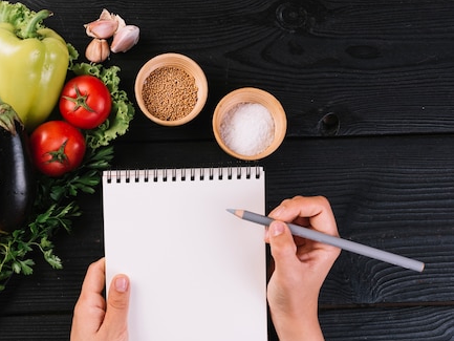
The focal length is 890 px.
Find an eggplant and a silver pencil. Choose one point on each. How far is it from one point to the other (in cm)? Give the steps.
Eggplant: at (5, 165), depth: about 77.5 cm
Silver pencil: at (336, 242), depth: about 75.3 cm
Difference in the image plane: about 29.1 cm
Depth difference = 77.5 - 75.3 = 2.2 cm
Distance = sqrt(difference in the image plane^2 + depth difference^2) = sqrt(29.1^2 + 2.2^2) = 29.2 cm
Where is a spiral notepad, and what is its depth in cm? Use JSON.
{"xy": [189, 281], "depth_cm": 81.9}
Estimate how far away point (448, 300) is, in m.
0.857
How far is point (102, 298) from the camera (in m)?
0.809
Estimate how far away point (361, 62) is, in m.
0.859
